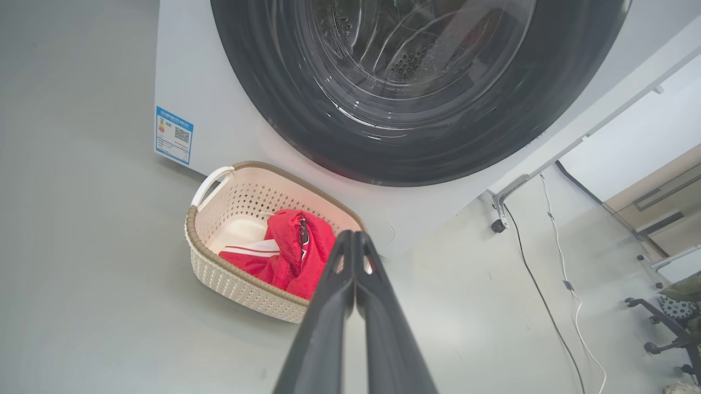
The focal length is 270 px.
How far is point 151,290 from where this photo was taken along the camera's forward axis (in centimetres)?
39.2

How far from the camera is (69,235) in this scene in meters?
0.378

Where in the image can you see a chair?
[679, 331]

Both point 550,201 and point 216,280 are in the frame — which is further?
point 550,201

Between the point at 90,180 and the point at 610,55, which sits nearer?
the point at 610,55

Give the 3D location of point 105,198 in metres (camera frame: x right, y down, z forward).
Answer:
(-0.415, 0.011, 0.437)

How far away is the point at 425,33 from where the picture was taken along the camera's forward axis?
369 millimetres

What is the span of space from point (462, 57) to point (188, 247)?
1.735 ft

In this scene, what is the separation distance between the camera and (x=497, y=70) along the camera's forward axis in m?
0.356

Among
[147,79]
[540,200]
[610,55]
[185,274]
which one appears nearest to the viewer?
[610,55]

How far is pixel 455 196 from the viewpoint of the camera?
1.633 ft

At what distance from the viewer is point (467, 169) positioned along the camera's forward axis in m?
0.401

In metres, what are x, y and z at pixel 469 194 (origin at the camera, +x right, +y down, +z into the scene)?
(0.216, 0.005, 0.490)

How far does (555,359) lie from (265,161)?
1029 millimetres

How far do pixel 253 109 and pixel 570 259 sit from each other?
5.743 feet

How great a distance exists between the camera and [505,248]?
110.4 cm

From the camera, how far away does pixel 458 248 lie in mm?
914

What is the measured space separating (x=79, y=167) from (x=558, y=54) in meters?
0.734
